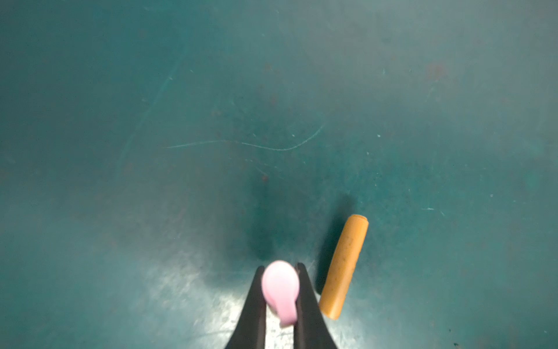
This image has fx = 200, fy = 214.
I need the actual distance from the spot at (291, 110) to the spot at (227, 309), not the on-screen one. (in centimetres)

Around 13.2 cm

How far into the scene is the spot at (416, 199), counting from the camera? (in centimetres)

Around 14.3 cm

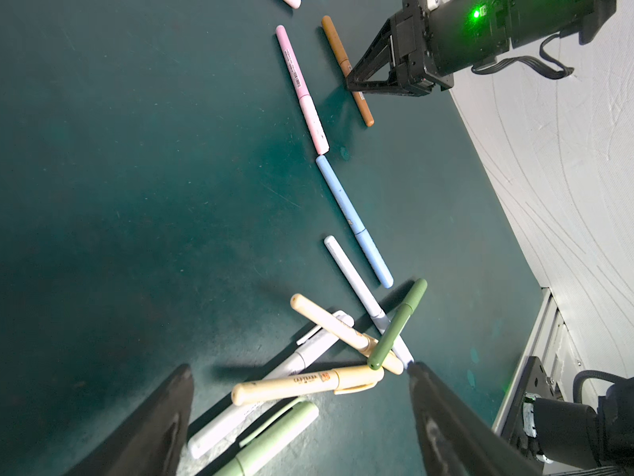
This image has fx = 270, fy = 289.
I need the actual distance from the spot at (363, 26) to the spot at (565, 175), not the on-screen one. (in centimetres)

Around 44.0 cm

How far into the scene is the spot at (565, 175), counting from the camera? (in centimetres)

Around 51.1 cm

